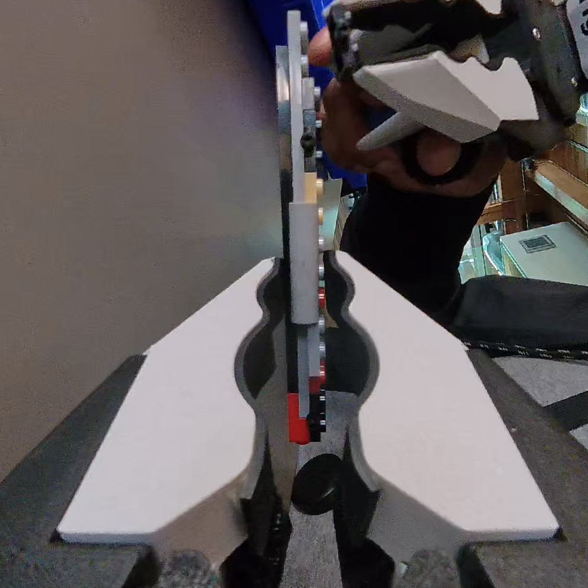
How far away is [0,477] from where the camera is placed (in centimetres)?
9.2

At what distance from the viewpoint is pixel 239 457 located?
0.240 ft

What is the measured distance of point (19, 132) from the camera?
0.118m

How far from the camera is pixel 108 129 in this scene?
15.7cm

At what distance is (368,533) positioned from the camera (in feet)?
0.239

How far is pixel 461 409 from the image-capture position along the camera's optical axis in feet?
0.265

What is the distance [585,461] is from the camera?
0.071m

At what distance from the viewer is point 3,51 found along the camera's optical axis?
11.9 cm

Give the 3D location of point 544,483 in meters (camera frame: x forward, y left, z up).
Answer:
(0.068, -0.037, -0.028)

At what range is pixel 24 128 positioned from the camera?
0.120 metres

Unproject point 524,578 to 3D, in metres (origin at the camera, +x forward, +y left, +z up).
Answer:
(0.057, -0.028, -0.035)
